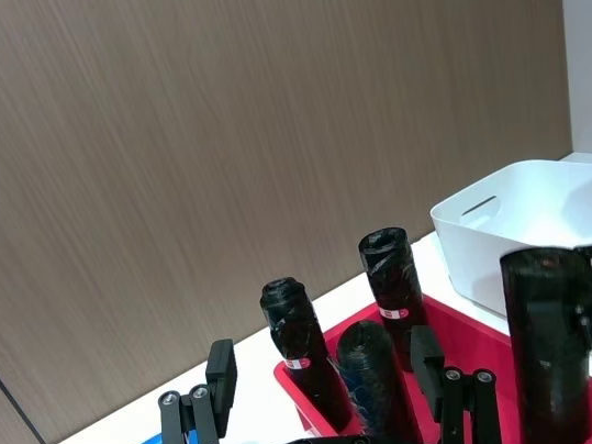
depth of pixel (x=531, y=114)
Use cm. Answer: 78.8cm.
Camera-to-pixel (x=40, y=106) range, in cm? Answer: 45.5cm.
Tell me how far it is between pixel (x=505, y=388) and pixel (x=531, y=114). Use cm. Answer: 58.6cm.
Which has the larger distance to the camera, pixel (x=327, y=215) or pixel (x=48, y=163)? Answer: Pixel (x=327, y=215).
